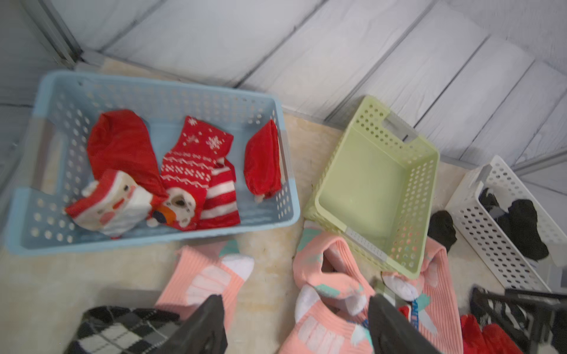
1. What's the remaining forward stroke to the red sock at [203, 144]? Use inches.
Around 10.1 inches.
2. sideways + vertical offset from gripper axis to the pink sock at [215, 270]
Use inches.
3.8 inches left and 4.6 inches down.
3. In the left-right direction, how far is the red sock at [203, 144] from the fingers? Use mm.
141 millimeters left.
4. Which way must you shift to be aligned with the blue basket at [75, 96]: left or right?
Left.
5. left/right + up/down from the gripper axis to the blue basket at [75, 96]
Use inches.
11.3 inches left and 2.8 inches up.
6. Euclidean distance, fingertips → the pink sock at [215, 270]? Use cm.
Around 19.2 centimeters.
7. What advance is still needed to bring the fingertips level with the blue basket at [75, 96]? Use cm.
Around 22.7 centimeters.
